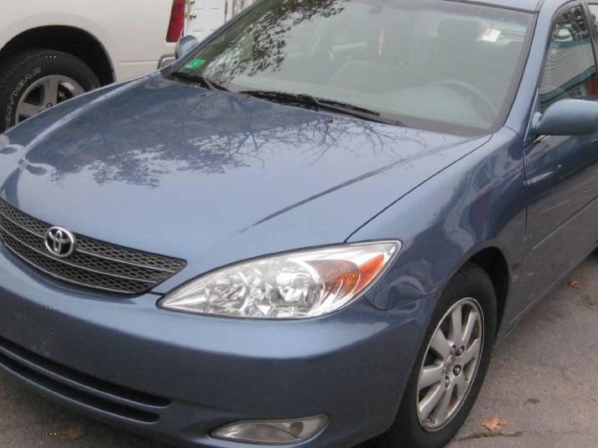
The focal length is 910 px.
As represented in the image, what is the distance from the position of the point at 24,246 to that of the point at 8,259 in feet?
0.25

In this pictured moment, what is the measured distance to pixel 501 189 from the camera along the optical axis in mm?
3323

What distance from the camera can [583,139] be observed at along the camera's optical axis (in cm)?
406

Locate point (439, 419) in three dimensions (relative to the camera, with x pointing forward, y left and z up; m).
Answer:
(3.26, -0.50, -0.70)

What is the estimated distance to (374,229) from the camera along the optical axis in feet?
9.13

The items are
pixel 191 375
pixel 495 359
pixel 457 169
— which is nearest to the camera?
pixel 191 375

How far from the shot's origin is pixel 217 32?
4.58 meters

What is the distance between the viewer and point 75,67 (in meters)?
6.11

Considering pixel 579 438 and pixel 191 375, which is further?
pixel 579 438

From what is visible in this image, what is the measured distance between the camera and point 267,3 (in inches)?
183

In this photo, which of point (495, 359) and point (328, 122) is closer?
point (328, 122)

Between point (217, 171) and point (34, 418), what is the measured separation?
44.1 inches

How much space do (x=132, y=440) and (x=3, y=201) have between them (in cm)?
94

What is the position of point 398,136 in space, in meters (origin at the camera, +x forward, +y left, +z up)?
(3.43, -0.38, 0.33)

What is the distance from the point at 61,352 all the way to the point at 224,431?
547 millimetres

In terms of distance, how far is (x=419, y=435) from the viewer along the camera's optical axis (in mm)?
3129

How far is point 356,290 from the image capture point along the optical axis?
2687mm

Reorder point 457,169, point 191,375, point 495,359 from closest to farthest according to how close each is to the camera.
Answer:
1. point 191,375
2. point 457,169
3. point 495,359

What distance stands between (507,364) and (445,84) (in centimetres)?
133

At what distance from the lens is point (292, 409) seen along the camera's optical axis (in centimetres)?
262

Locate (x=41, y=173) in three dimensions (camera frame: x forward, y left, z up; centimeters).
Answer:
(316, 89, 17)

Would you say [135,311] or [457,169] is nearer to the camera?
[135,311]

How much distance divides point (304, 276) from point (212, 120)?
43.8 inches
